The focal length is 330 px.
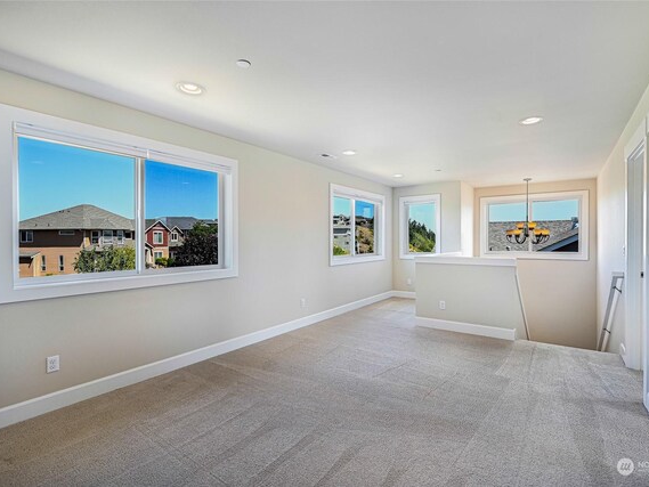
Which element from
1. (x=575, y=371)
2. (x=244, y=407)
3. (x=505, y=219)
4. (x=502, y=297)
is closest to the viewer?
(x=244, y=407)

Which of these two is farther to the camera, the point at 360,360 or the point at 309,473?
the point at 360,360

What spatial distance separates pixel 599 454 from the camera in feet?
6.37

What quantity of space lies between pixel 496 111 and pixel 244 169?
2791 millimetres

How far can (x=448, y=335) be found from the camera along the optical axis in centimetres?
440

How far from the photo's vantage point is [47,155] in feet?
8.86

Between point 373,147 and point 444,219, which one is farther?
point 444,219

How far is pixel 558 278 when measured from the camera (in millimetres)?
6406

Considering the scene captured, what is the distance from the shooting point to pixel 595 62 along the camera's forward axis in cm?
218

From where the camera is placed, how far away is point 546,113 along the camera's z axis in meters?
3.05

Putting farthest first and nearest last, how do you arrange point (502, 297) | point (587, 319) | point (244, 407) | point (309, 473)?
1. point (587, 319)
2. point (502, 297)
3. point (244, 407)
4. point (309, 473)

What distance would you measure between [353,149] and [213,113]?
6.14 ft

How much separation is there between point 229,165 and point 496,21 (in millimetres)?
2957

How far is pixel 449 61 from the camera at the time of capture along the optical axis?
2.19 meters

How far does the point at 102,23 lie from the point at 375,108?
6.69 ft

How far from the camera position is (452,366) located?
3.34m

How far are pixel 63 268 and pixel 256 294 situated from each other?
1988mm

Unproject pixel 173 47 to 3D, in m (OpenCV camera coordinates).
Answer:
(-0.92, -1.21, 2.09)

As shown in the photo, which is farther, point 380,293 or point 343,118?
point 380,293

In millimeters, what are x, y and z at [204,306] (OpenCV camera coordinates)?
(-1296, 681, 3688)

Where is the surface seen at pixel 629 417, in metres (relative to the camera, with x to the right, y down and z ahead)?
(2.17, 1.24, 2.31)

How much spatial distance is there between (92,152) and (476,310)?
4646 mm

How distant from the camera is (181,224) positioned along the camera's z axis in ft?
11.9
